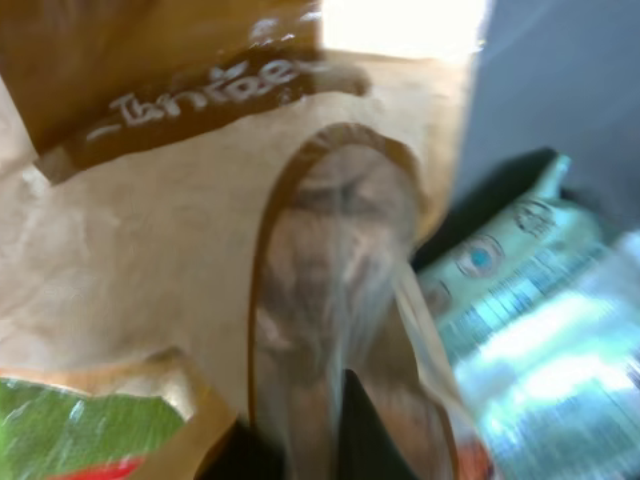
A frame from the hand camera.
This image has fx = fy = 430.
### distance camera the pouch @ (180, 254)
12.0 centimeters

### How far back from the lens is the spot at pixel (395, 32)?
11.6 centimeters

### Could you estimate how far the spot at pixel (634, 55) is from the camera?
12.3 centimeters

### what depth is the spot at pixel (526, 378) at
12.0 centimeters

